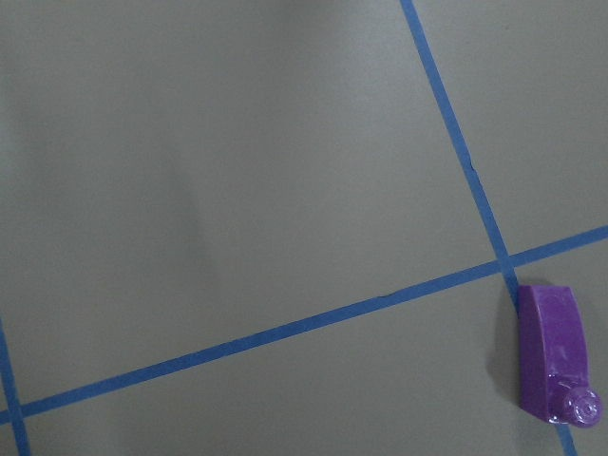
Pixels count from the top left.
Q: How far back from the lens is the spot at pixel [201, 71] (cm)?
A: approximately 37.4 centimetres
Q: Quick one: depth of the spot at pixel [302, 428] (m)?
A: approximately 0.340 metres
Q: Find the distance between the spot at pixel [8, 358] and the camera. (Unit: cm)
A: approximately 34.8 centimetres
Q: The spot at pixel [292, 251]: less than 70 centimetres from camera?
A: yes
